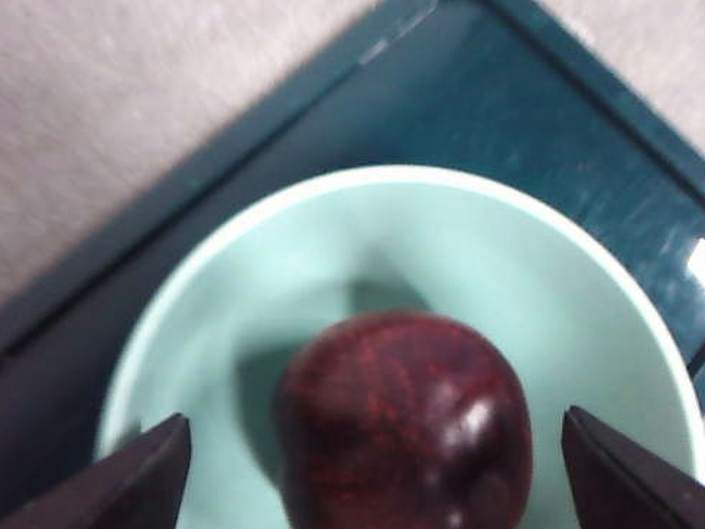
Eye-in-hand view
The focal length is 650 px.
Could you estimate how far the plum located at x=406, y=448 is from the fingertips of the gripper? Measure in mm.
6 millimeters.

